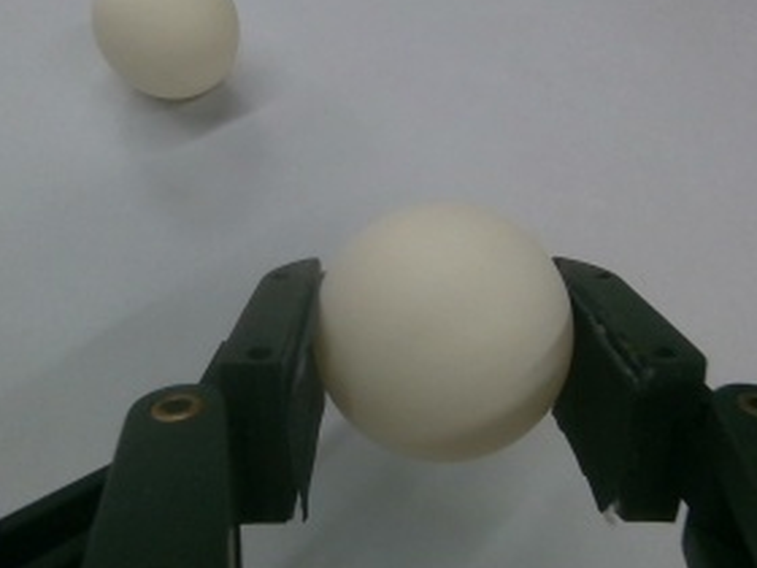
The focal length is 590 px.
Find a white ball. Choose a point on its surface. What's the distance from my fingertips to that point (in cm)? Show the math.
Where the fingertips would meet: pixel (432, 304), depth ≈ 11.2 cm
White ball: pixel (444, 339), depth ≈ 6.8 cm
Forward = object depth − fingertip depth = 6.8 − 11.2 = -4.4 cm
Right of the fingertips ≈ -0.3 cm
Down from the fingertips ≈ 0.1 cm
Straight-line distance = √(forward² + right² + down²) = √((-4.4)² + (-0.3)² + 0.1²) = 4.4 cm
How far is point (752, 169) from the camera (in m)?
0.21
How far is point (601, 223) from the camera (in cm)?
18.4
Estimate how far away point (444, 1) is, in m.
0.23
